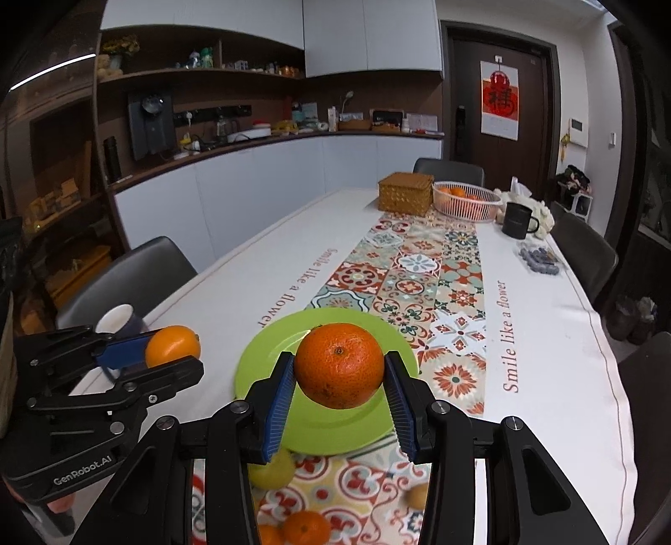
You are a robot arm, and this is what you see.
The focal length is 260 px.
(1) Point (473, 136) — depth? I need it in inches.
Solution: 65.0 inches
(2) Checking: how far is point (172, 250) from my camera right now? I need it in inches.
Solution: 20.5 inches
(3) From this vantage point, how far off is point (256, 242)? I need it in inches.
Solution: 25.7 inches
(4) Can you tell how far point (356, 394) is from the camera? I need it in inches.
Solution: 4.0 inches
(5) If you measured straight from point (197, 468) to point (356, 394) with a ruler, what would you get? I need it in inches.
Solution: 9.6 inches
